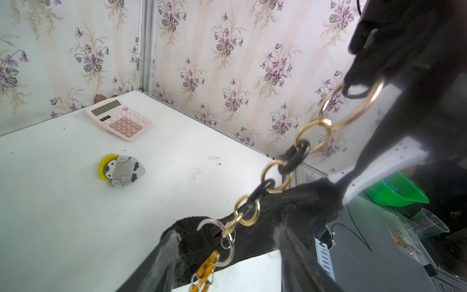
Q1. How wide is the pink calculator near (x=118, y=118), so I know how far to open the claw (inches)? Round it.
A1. 6 inches

